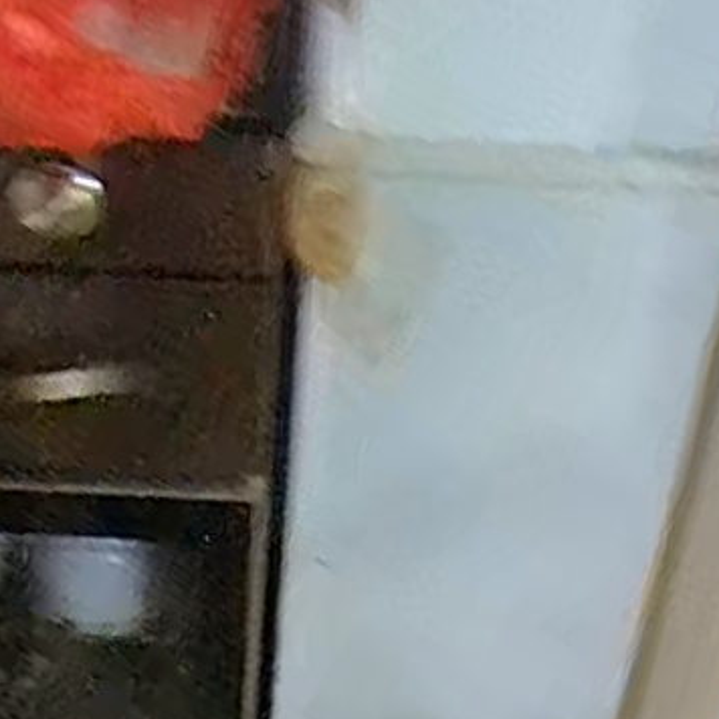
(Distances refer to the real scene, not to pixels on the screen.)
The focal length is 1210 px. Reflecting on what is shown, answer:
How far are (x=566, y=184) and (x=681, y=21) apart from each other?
0.123m

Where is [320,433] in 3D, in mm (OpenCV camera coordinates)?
(-28, 52, 849)

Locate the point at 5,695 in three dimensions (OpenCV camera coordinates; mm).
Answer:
(-300, 285, 1007)

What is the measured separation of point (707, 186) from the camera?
82.6 centimetres

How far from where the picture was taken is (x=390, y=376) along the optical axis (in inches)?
31.50

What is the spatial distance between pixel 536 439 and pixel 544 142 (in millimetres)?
227

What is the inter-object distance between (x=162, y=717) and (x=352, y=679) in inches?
8.05

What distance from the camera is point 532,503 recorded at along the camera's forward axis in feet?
3.019

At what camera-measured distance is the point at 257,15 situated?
0.734 m

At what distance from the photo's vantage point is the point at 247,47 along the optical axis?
71.5 centimetres

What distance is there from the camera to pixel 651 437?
900 mm

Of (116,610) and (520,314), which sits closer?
(520,314)

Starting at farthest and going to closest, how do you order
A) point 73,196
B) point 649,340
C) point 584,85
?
point 649,340, point 584,85, point 73,196

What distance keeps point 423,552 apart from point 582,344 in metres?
0.208

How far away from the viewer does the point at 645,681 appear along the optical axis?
972 millimetres

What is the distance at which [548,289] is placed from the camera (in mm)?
815

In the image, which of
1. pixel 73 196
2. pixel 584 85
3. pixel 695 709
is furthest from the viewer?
pixel 695 709

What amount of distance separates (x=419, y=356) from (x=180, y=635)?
0.400 m

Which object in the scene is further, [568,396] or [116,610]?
[116,610]

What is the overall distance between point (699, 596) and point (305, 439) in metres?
0.318

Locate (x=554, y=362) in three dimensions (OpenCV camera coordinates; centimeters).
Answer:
(13.4, 0.2, 84.9)

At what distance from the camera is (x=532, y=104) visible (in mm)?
767

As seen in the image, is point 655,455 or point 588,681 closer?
point 655,455
